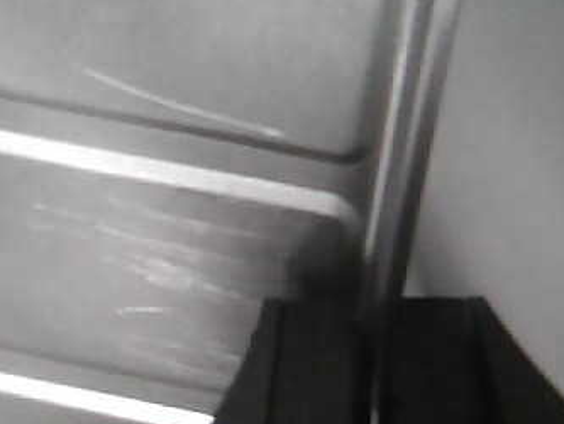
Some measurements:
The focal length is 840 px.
**How far away from the viewer does the point at <95, 172> sit?**
About 0.135 metres

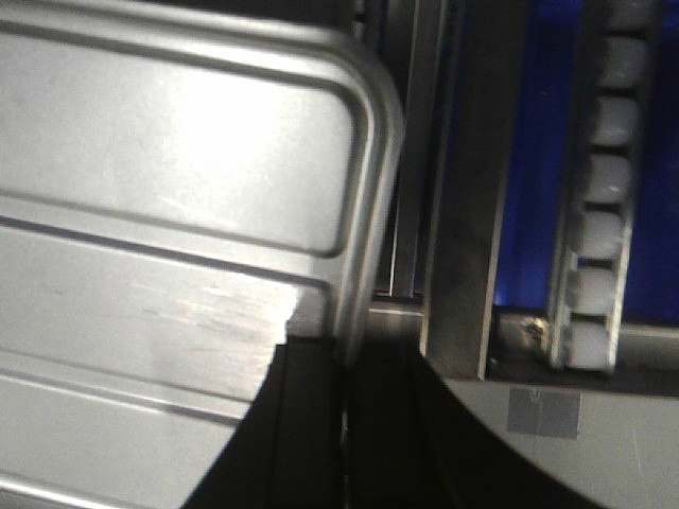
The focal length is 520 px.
**How far away from the viewer does the point at <438, 226> sit?**
About 0.289 metres

